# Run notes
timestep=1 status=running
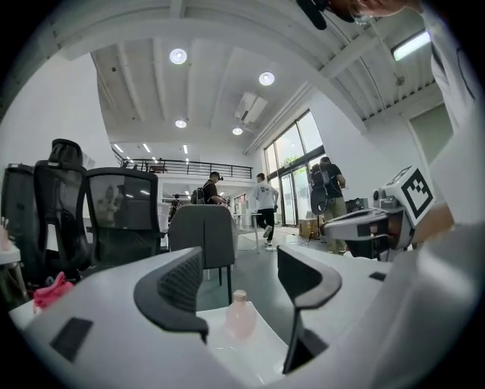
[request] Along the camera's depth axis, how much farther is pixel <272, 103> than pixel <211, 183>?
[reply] Around 239 centimeters
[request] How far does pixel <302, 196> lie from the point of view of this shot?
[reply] Around 430 centimeters
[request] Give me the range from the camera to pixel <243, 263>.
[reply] Around 159 centimeters
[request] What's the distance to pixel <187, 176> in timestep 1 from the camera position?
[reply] Around 530 centimeters
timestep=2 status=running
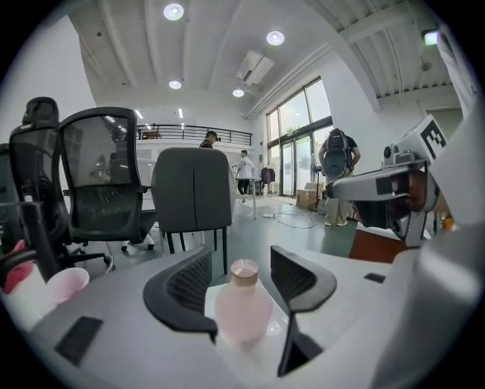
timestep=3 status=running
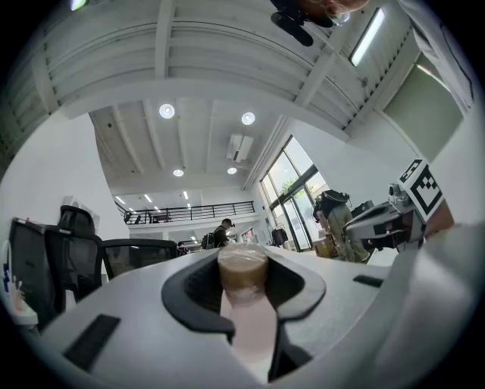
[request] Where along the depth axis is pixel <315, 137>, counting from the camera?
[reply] Around 319 centimeters
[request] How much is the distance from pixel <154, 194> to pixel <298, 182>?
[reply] Around 721 centimeters
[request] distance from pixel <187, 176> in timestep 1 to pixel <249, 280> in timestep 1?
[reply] Around 532 centimeters
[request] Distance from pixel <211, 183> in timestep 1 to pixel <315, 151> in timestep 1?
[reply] Around 377 centimeters
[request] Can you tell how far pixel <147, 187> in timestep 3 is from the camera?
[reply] Around 509 centimeters
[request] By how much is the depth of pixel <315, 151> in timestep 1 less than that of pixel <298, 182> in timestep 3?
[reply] 89 centimeters
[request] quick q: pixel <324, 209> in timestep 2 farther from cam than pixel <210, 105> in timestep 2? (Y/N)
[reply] N
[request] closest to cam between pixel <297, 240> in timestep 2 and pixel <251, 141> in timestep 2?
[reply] Pixel <297, 240> in timestep 2
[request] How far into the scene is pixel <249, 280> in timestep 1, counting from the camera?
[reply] Around 111 centimeters
